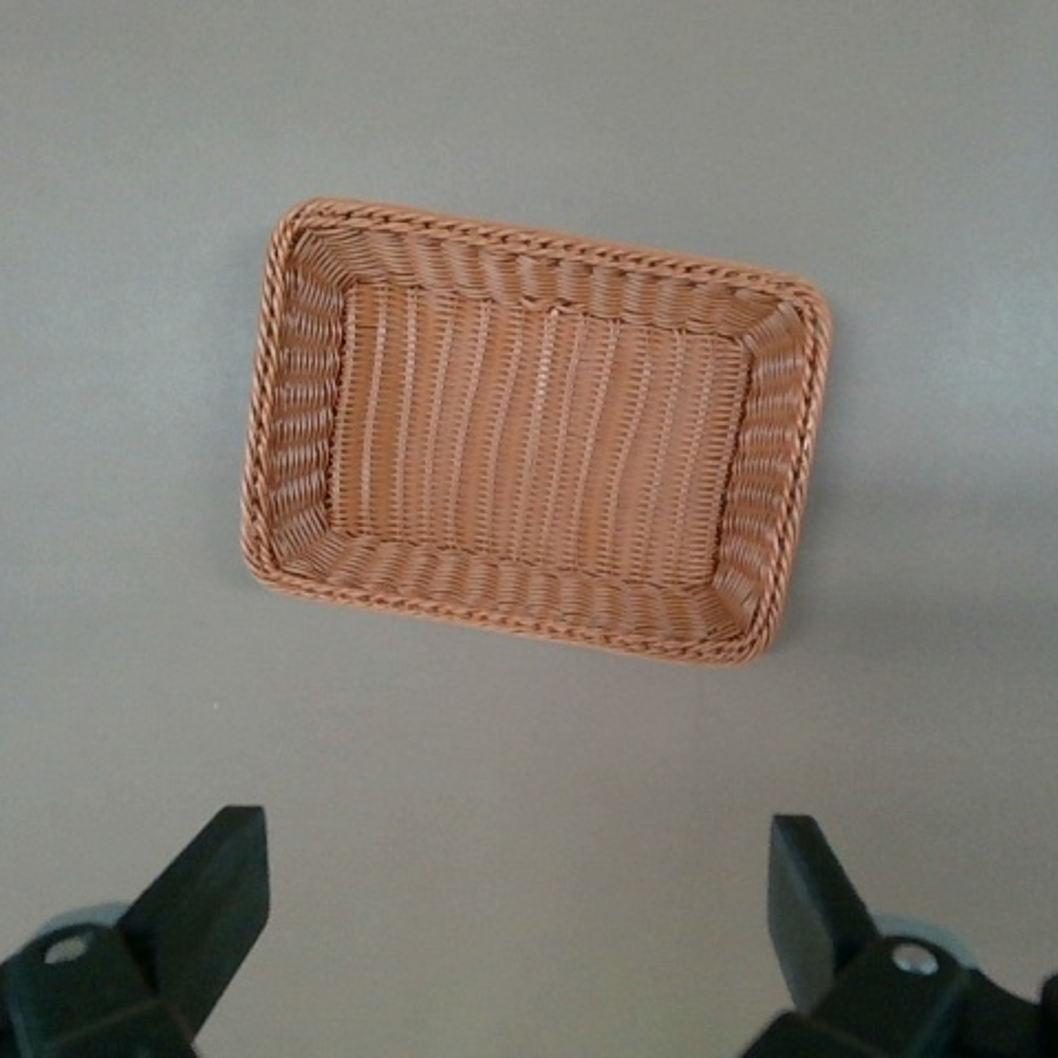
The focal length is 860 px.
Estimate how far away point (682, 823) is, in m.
0.629
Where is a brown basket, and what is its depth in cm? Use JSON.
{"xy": [525, 430], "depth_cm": 58.7}
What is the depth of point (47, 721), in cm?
63.0
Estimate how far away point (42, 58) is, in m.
0.565
